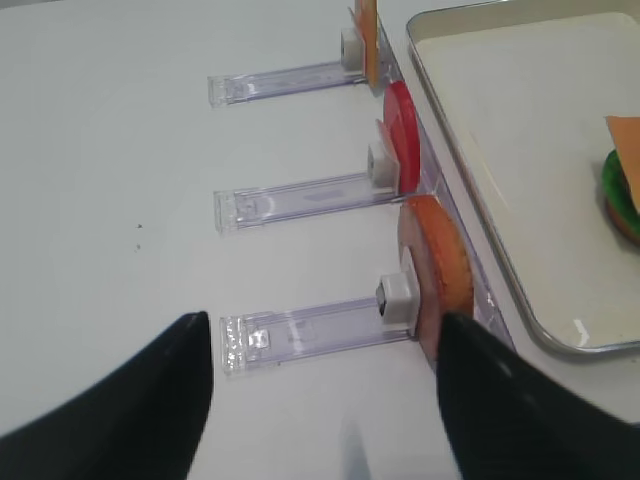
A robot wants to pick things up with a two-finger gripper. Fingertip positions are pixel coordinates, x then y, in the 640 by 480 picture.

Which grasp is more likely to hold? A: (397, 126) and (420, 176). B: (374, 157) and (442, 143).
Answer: B

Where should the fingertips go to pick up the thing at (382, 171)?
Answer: [[376, 138], [429, 130]]

